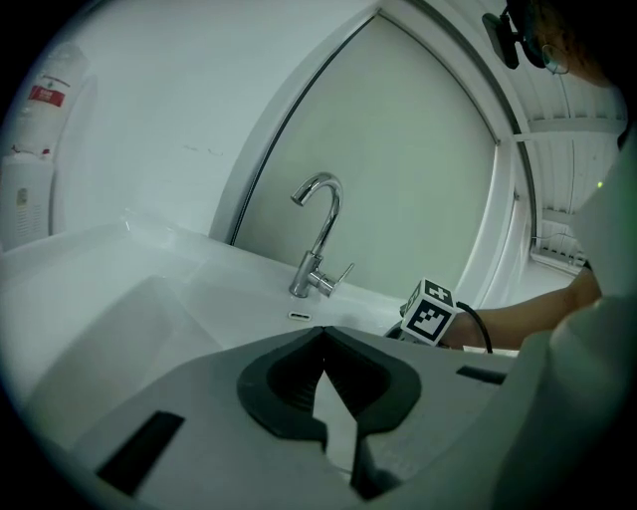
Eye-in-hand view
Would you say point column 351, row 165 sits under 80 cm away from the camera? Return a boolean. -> true
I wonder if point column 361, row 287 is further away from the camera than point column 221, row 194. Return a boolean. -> true
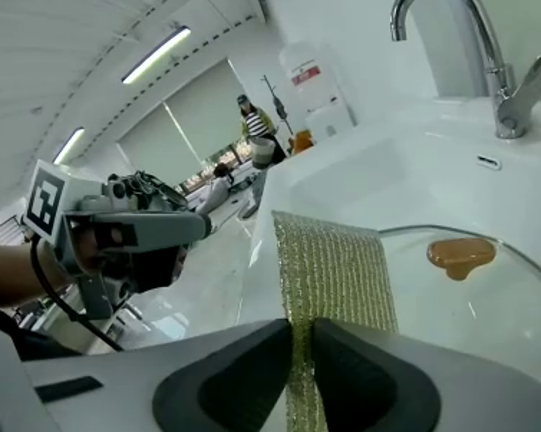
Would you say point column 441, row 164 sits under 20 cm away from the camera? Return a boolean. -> false
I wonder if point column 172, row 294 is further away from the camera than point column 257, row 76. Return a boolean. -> false
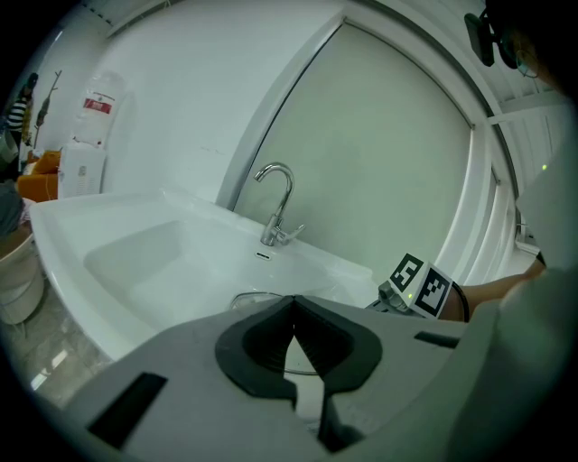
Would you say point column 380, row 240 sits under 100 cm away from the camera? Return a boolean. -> true
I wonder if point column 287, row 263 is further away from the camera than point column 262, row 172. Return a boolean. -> true
